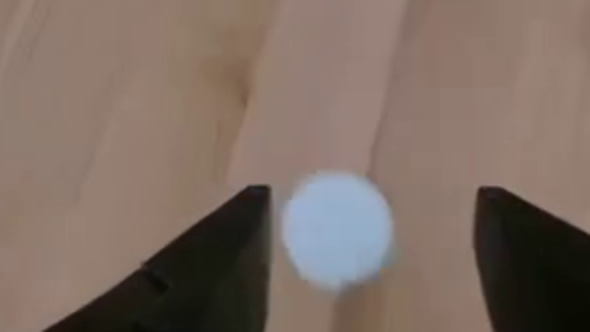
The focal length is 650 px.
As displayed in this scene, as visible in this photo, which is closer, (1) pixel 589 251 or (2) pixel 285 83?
(1) pixel 589 251

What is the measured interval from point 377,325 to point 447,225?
1.49 inches

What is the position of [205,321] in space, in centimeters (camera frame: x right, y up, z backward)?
(-0.9, -1.5, -6.8)

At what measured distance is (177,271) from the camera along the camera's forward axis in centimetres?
7.6

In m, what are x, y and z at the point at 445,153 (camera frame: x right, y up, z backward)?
(0.049, 0.005, -0.212)

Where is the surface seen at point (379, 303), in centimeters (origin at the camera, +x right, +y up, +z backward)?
(2.6, -4.1, -20.3)

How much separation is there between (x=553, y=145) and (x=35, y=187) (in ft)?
0.56

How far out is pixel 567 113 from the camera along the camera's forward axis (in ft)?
0.70

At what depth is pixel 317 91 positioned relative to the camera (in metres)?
0.22

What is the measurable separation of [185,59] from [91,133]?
0.04 meters

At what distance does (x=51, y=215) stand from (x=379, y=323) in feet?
0.36

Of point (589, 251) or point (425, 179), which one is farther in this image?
point (425, 179)

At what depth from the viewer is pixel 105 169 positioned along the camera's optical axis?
21.6 cm

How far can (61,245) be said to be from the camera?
0.21m

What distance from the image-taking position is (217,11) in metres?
0.23

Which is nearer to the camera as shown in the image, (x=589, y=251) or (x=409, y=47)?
(x=589, y=251)

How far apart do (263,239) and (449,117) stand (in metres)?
0.14

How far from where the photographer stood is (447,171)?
0.691 ft

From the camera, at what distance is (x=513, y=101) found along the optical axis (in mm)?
214

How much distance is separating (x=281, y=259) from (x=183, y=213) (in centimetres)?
3.5

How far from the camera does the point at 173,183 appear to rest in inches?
8.42
